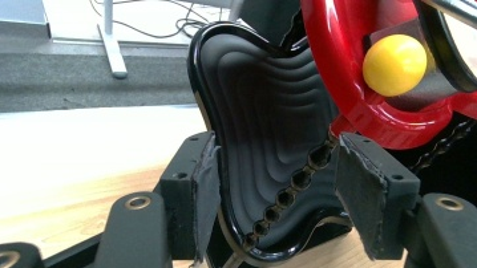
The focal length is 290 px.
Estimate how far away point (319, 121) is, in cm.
43.3
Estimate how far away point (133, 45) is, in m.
1.664
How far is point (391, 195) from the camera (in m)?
0.078
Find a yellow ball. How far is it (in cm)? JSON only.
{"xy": [395, 63], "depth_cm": 14.6}
